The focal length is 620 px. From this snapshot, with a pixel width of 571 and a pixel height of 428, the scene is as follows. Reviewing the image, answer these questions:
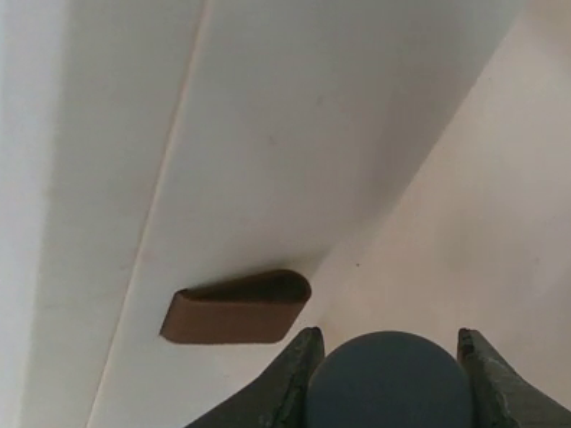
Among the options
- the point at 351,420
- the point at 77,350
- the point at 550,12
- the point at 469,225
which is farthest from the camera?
the point at 469,225

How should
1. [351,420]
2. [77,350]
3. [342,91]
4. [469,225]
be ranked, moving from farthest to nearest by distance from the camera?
[469,225]
[77,350]
[342,91]
[351,420]

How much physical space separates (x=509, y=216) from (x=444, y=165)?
0.04 meters

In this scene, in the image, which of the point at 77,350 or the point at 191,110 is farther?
the point at 77,350

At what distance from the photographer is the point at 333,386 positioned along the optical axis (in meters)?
0.10

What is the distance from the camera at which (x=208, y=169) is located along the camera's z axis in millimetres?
128

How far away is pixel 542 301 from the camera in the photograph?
0.708 feet

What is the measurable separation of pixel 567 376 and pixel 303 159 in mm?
140

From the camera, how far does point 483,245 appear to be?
0.768ft

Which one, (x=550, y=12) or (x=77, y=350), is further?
(x=550, y=12)

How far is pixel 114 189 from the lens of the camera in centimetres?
11.9

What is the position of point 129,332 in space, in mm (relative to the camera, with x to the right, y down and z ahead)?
(-38, 30, 162)

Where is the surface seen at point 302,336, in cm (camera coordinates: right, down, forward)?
(0.4, 2.6, 13.4)

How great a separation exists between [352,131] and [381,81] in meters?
0.01

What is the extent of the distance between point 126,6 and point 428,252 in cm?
18.8

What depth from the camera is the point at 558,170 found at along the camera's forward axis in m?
0.20

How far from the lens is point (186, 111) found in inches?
4.49

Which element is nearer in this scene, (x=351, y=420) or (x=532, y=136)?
(x=351, y=420)

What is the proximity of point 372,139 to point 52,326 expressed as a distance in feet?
0.27

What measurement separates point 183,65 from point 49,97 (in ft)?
0.07

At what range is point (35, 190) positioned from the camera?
0.12 meters

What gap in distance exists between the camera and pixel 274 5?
0.352ft

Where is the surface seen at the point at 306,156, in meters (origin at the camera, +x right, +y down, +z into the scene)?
(0.005, -0.013, 0.141)
